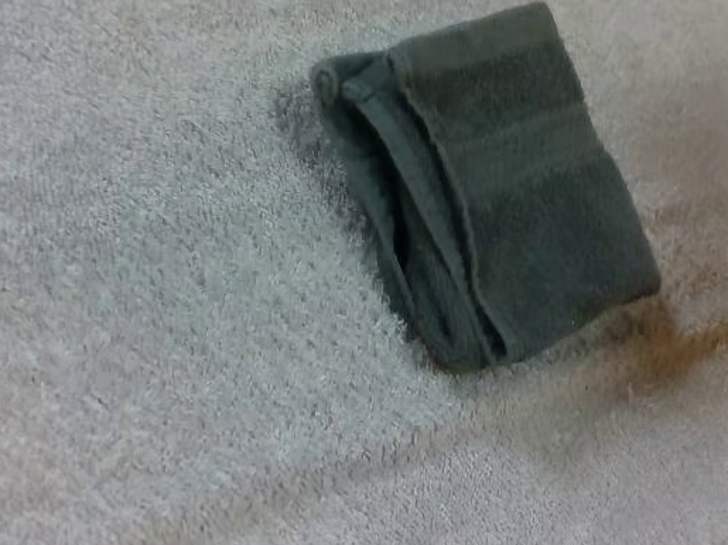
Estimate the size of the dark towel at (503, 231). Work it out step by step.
Actual size: about 13.6 cm
Endpoints: (429, 34), (547, 346)
Size in pixels = sqrt((547 - 429)^2 + (346 - 34)^2) = 334 px
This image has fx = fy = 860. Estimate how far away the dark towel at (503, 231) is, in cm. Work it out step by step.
Distance = focal length * actual size / size in pixels = 860 * 13.6 / 334 = 35.0 cm
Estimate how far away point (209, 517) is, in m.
0.297
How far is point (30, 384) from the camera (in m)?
0.283
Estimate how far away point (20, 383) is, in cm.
28.1
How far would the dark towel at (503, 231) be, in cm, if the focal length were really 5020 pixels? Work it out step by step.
Distance = focal length * actual size / size in pixels = 5020 * 13.6 / 334 = 204.4 cm
